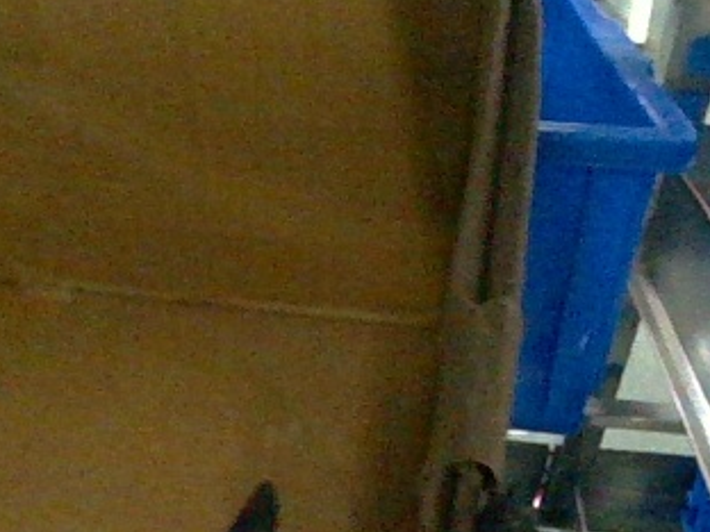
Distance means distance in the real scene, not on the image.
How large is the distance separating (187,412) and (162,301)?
5.6cm

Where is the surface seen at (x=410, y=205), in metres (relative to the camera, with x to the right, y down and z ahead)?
(0.018, -0.020, 0.310)

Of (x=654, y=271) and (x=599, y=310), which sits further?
(x=654, y=271)

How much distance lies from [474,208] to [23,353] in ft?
0.804

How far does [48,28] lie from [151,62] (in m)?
0.033

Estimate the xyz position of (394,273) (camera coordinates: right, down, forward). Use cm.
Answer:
(1.4, 0.3, 33.6)

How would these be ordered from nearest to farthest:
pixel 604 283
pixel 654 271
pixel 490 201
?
pixel 490 201, pixel 604 283, pixel 654 271

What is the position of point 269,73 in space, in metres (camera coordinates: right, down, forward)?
(-0.027, -0.059, 0.280)

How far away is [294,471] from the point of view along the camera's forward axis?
11.52 inches

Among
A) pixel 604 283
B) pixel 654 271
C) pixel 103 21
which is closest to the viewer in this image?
pixel 103 21

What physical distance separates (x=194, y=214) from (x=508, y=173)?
193 millimetres

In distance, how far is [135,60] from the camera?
0.281 meters

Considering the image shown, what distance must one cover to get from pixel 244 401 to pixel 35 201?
108 millimetres

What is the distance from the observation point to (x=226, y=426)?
318 millimetres

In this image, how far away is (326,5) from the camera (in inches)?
10.21

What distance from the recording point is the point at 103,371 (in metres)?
0.336

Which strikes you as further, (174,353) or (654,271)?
(654,271)

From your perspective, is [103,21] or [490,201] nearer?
[490,201]

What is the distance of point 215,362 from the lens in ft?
1.110

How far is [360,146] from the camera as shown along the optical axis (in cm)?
29.6

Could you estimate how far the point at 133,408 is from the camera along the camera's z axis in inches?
12.75

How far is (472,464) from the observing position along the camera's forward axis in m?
0.097

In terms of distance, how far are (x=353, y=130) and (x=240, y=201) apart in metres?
0.053
